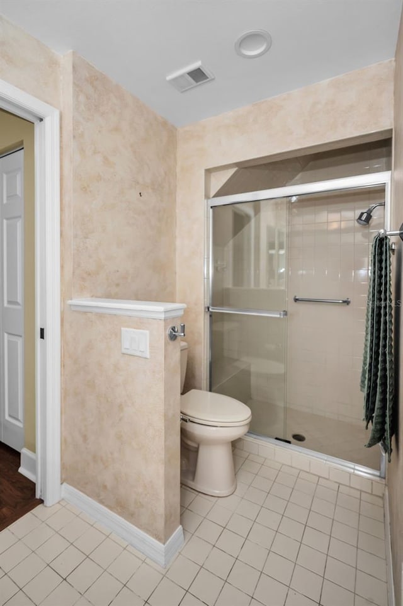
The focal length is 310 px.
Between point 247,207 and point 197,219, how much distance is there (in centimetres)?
38

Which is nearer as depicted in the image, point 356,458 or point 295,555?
point 295,555

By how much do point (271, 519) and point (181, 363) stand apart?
1008 millimetres

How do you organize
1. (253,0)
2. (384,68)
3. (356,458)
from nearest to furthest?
(253,0), (384,68), (356,458)

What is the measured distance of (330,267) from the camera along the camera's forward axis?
2551mm

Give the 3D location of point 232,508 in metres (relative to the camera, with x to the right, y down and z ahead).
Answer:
(0.17, 1.11, 1.69)

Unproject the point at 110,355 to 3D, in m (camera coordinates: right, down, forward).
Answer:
(-0.43, 0.25, 1.48)

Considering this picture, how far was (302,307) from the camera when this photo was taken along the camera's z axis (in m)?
2.66

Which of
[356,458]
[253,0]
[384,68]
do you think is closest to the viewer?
[253,0]

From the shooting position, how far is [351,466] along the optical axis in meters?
1.91

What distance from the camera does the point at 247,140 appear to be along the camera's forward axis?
209 centimetres

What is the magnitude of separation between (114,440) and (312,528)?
1.08 meters

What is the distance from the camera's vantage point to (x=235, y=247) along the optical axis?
91.7 inches

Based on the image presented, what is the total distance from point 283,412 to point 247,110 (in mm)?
2143

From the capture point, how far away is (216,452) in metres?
1.80

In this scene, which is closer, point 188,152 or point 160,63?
point 160,63

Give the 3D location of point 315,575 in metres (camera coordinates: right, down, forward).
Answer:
(0.48, 1.14, 1.30)

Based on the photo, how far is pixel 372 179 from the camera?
1770 mm

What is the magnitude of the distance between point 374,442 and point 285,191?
1.52m

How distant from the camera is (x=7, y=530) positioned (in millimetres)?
1500

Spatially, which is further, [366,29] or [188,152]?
[188,152]

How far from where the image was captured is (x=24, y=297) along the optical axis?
77.6 inches

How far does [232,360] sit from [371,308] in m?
1.23
